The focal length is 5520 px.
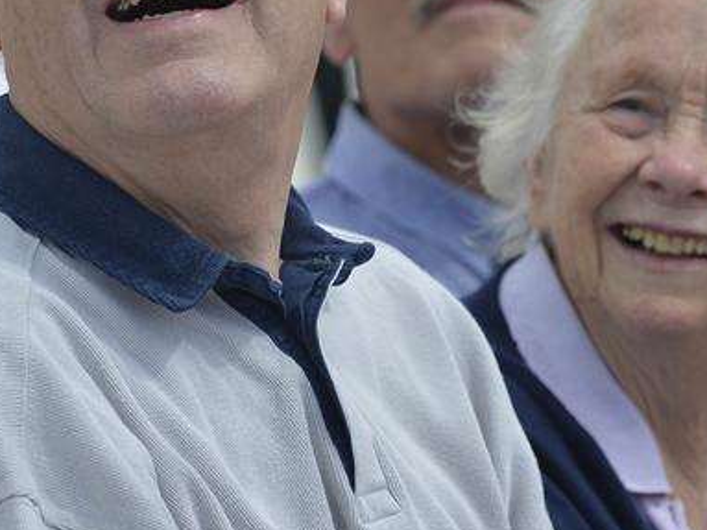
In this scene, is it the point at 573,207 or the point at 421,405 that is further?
the point at 573,207

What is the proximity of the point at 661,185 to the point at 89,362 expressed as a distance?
5.30 feet

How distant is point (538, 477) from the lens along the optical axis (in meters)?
5.35

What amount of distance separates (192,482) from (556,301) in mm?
1657

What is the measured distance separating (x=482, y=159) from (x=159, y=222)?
177 centimetres

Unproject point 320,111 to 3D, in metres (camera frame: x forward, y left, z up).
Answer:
(11.22, 0.07, 0.31)

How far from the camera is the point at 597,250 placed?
6088mm

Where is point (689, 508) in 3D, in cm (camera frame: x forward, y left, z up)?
(606, -37, -27)

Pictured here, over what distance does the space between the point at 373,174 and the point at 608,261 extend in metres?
1.04

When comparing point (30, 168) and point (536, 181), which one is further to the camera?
point (536, 181)

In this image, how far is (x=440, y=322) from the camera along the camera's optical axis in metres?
5.38

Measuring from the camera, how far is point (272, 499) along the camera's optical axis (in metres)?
4.64

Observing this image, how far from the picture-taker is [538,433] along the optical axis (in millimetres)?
5857

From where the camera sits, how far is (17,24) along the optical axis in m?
4.89

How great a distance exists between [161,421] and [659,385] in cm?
167

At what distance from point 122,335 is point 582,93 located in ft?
5.46

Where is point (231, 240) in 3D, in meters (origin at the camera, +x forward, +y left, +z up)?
(4.94, 0.11, 0.02)

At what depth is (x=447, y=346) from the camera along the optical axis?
17.5ft

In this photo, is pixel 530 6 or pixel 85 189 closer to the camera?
pixel 85 189

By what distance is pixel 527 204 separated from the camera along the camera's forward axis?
636cm

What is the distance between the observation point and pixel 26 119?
490 cm
